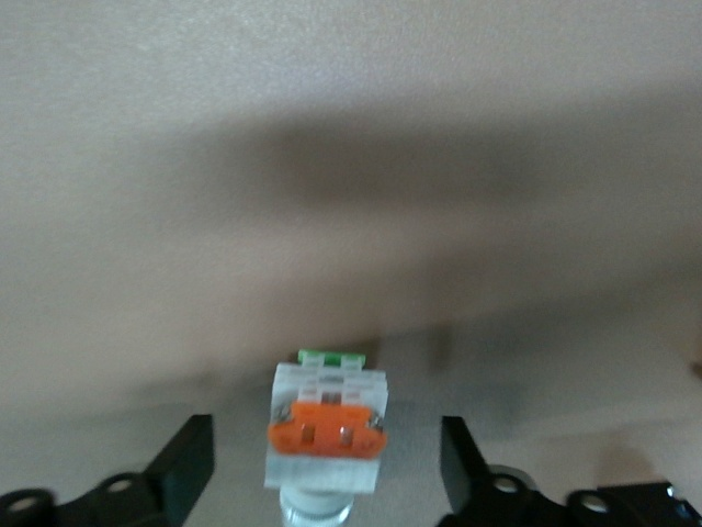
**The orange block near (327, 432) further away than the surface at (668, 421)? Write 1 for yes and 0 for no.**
0

